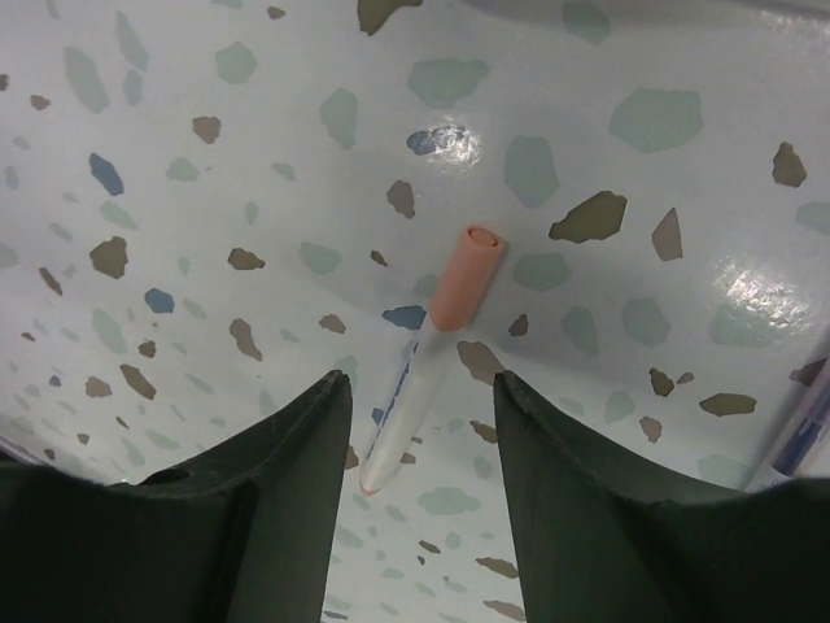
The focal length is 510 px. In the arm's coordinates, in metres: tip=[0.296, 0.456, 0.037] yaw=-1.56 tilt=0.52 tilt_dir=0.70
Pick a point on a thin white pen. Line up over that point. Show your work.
Thin white pen: pixel (418, 370)
Going straight down, the gripper lands at: (444, 343)
Offset right in the image ≈ -0.010 m
Offset up in the image ≈ -0.013 m
Image right, in the arm's axes = (cos(yaw), sin(yaw)) = (cos(-1.56), sin(-1.56)) = (0.011, -1.000)
Image up, in the arm's axes = (-sin(yaw), cos(yaw)) = (1.000, 0.011)
Move = offset right × image right + offset up × image up = -0.010 × (0.011, -1.000) + (-0.013) × (1.000, 0.011) = (-0.013, 0.010) m
New position = tip + move = (0.296, 0.456) + (-0.013, 0.010) = (0.283, 0.466) m
Length of the move = √((-0.013)² + 0.010²) = 0.016 m
Lined up before the move (within 0.02 m)? 0.016 < 0.02, so yes
